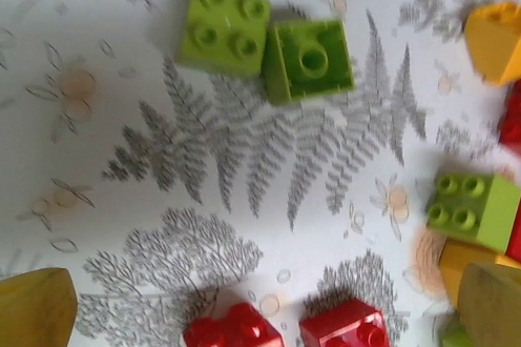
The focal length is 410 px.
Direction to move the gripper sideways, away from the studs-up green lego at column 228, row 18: right.
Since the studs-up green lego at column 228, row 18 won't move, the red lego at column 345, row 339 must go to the left in the image to meet it.
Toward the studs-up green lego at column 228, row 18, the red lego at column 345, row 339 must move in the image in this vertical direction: up.
